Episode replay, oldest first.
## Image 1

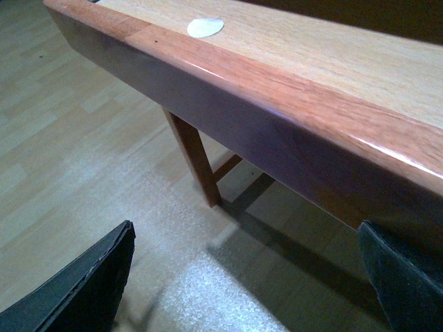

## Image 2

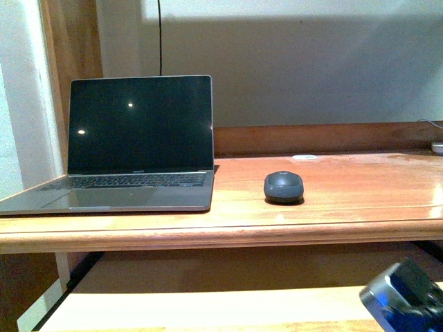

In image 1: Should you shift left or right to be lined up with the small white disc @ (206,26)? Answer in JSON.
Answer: {"estimate": "left"}
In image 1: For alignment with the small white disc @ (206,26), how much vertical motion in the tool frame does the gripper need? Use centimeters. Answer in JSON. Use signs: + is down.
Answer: {"down_cm": -6.0}
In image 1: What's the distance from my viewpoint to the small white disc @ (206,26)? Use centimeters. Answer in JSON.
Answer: {"estimate_cm": 19.0}
